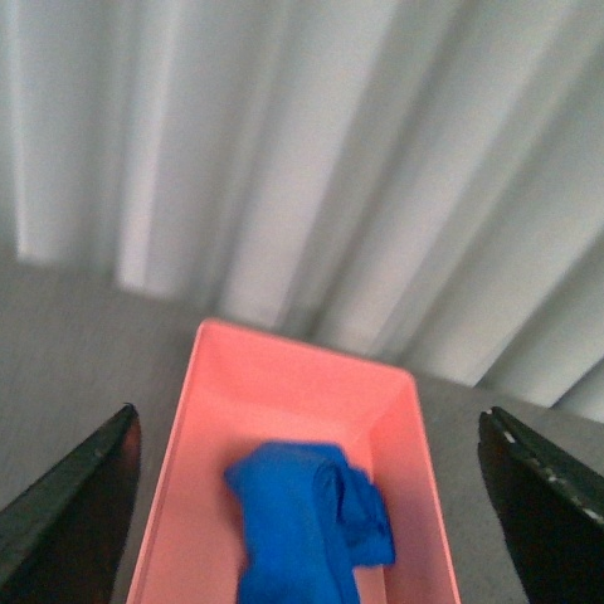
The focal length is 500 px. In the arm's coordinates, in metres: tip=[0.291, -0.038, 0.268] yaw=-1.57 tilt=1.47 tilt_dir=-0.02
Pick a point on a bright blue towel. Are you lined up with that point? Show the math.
Bright blue towel: at (305, 521)
Where the gripper would land if lowered vertically: below the picture
Gap right in the picture: about 0.110 m
Gap up in the picture: about 0.165 m
Picture right, in the arm's axes = (cos(yaw), sin(yaw)) = (cos(-1.57), sin(-1.57)) = (0.001, -1.000)
Picture up, in the arm's axes = (-sin(yaw), cos(yaw)) = (1.000, 0.001)
Move = gap right * picture right + gap up * picture up = 0.110 * (0.001, -1.000) + 0.165 * (1.000, 0.001) = (0.165, -0.110) m
Target = tip + move = (0.291, -0.038) + (0.165, -0.110) = (0.456, -0.148) m
Distance to move = sqrt(0.165^2 + (-0.110)^2) = 0.198 m
Lined up (within 0.02 m)? 0.198 >= 0.02, so no
